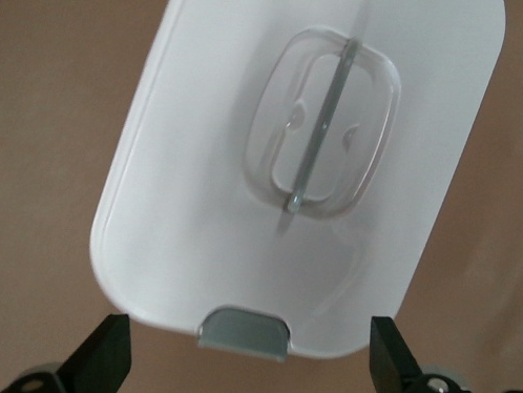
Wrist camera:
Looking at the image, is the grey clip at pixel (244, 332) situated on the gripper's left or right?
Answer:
left
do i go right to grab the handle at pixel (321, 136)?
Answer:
yes
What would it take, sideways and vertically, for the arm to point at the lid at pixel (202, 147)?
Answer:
left 1.5 inches, then up 2.7 inches
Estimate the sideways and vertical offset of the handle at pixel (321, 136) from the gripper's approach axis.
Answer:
right 1.6 inches, then up 3.0 inches
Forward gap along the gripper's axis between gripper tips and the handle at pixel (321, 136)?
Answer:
approx. 4.9 inches
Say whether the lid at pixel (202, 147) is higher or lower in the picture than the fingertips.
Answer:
higher
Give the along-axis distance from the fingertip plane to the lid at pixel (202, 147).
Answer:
approx. 3.9 inches
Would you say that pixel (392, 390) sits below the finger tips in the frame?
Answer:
yes
